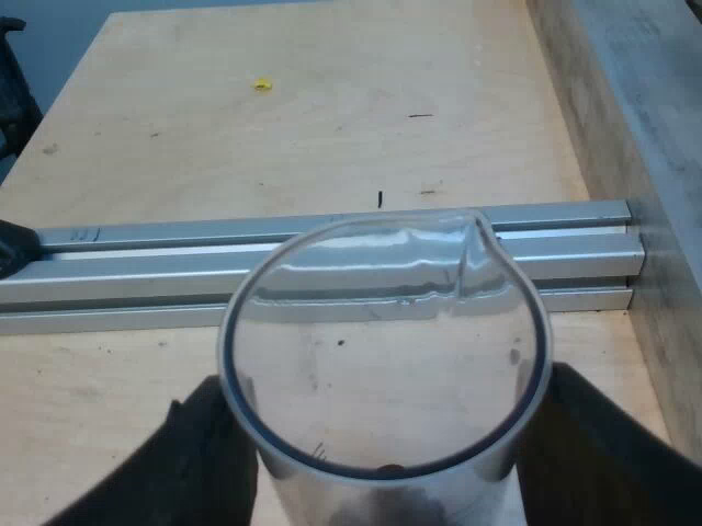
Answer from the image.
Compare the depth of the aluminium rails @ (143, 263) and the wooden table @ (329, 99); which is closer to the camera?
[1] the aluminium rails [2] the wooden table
[1]
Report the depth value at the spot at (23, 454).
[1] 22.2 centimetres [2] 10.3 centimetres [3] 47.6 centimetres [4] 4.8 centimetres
[1]
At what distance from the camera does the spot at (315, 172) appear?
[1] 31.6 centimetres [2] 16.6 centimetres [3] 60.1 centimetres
[1]
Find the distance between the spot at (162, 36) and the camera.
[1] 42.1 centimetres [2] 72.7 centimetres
[1]
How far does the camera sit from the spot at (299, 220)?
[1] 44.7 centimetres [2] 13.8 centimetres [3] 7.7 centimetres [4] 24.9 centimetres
[4]
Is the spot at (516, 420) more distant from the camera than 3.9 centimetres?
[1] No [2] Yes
[2]
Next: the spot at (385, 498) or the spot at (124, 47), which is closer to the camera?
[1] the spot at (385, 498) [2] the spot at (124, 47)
[1]
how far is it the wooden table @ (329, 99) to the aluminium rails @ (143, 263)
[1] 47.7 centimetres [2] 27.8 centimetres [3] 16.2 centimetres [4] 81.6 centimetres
[3]
